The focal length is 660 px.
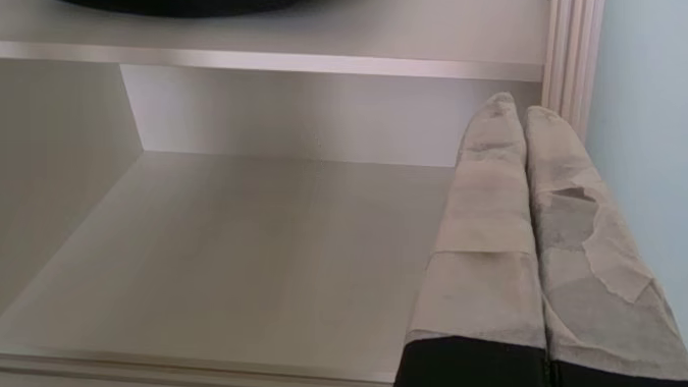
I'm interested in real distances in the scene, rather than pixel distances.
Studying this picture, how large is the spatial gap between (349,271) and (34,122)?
52.1 cm

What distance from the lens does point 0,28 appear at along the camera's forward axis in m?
0.730

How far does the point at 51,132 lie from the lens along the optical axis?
1114 millimetres

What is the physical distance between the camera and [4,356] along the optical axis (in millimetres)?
1026

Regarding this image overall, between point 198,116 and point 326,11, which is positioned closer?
point 326,11

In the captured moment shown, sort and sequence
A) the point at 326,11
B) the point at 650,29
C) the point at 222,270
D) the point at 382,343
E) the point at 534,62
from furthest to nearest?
the point at 222,270
the point at 382,343
the point at 326,11
the point at 534,62
the point at 650,29

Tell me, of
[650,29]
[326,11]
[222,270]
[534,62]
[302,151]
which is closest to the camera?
[650,29]

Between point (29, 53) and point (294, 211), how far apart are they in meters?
0.561

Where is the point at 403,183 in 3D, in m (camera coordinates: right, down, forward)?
(0.111, -0.017, 1.188)

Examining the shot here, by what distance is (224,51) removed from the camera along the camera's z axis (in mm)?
647

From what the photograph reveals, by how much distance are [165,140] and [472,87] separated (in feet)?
2.013

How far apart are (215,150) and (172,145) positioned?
86 millimetres

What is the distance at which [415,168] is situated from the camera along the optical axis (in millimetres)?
1210

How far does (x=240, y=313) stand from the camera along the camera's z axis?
1.012 m

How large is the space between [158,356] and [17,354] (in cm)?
20.4

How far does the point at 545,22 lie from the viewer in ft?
2.101

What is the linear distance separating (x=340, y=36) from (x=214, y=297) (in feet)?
1.739

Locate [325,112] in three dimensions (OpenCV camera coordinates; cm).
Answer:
(-2.7, -14.4, 119.1)

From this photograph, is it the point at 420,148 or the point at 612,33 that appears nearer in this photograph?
the point at 612,33

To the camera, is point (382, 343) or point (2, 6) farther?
point (382, 343)

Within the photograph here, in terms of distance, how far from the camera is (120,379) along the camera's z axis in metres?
0.965

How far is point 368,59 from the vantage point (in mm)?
613

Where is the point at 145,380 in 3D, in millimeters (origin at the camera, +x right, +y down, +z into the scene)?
(-259, 251, 958)
